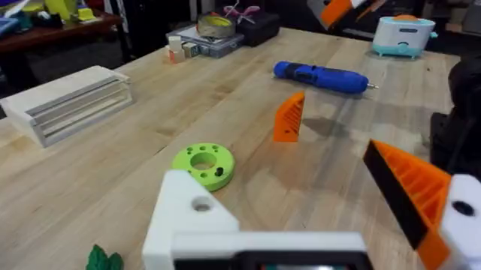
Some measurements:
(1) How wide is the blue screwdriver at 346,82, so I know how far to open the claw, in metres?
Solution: 0.041 m
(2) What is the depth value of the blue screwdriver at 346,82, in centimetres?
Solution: 56.7 cm
